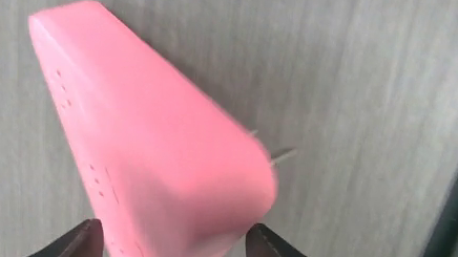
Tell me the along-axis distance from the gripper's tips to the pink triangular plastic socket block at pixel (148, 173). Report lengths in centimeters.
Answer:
0.7 centimeters
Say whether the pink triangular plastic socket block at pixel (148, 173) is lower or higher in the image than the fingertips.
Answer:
Higher
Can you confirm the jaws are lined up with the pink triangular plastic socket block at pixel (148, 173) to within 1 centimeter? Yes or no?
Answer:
No
